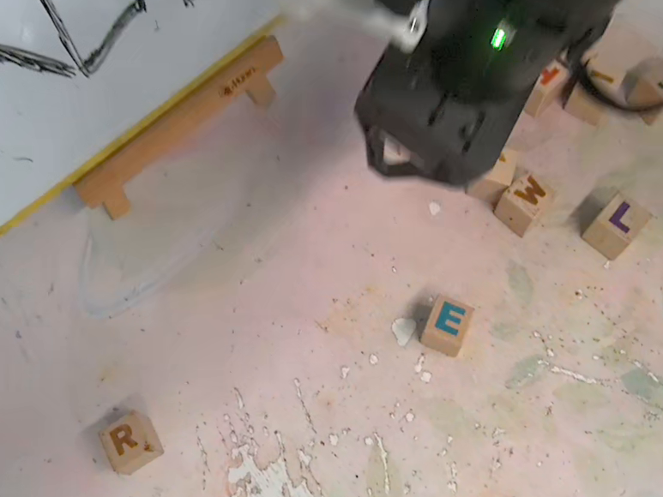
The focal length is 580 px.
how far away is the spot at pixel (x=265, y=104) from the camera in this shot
The camera is separated from the spot at pixel (x=265, y=104) by 512 millimeters.

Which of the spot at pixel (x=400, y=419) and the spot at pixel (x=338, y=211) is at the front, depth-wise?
In the comparison between the spot at pixel (x=400, y=419) and the spot at pixel (x=338, y=211), the closer to the camera is the spot at pixel (x=400, y=419).

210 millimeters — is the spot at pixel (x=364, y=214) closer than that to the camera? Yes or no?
no

